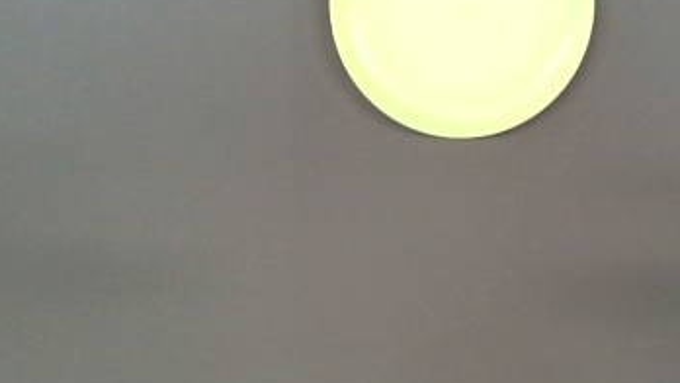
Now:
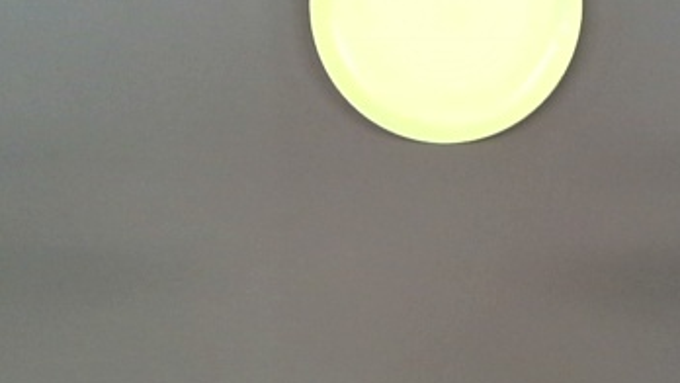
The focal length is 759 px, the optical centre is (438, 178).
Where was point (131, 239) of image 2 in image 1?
[148, 228]
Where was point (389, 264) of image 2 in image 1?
[401, 257]
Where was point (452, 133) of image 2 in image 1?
[465, 129]
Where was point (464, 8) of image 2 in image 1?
[478, 7]
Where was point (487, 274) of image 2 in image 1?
[496, 269]
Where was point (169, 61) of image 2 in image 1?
[189, 54]
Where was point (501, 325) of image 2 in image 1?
[509, 319]
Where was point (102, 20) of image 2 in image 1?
[125, 12]
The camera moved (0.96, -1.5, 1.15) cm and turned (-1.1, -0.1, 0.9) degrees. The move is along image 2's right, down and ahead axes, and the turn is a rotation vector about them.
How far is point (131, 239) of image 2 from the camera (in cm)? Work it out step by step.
Match in image 1: (148, 228)
Lens distortion: small
Without the rotation = (148, 228) rotated by (1.1, 0.1, -0.9) degrees = (151, 218)
Shift in y = 218 − 239 = -21 px
Pixels from centre = 218 − 178 = 40 px
Depth = (focal length × move down − pixels from centre × move ahead) ÷ shift = (759 × (-1.5) − 40 × 1.15) ÷ (-21) = (-1138.5 − 46) ÷ (-21) = -1184.5 ÷ (-21) = 56.4 cm
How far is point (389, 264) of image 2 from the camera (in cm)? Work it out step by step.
Match in image 1: (401, 257)
Lens distortion: small
Without the rotation = (401, 257) rotated by (1.1, 0.1, -0.9) degrees = (404, 243)
Shift in y = 243 − 264 = -21 px
Pixels from centre = 243 − 178 = 65 px
Depth = (focal length × move down − pixels from centre × move ahead) ÷ shift = (759 × (-1.5) − 65 × 1.15) ÷ (-21) = (-1138.5 − 74.75) ÷ (-21) = -1213.25 ÷ (-21) = 57.8 cm
